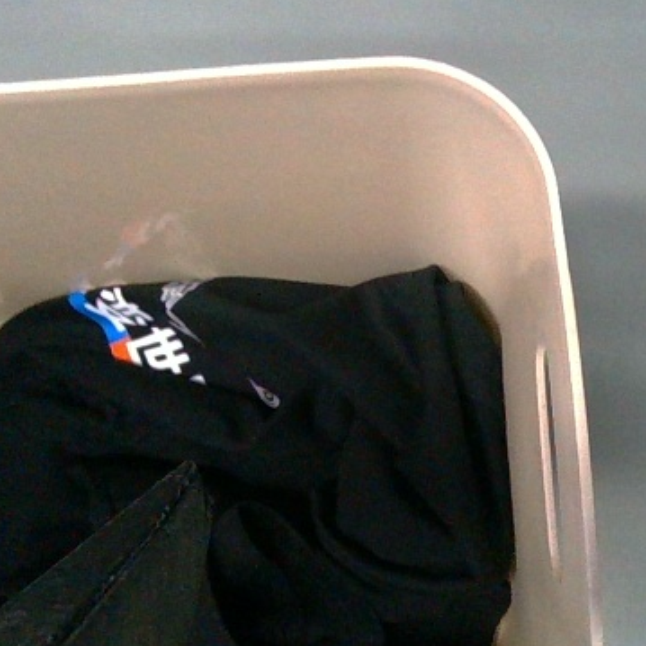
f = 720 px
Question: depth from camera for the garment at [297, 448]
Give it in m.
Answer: 0.377 m.

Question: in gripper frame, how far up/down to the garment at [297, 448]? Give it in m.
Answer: Down: 0.180 m.

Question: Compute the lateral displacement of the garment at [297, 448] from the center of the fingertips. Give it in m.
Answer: Left: 0.075 m.

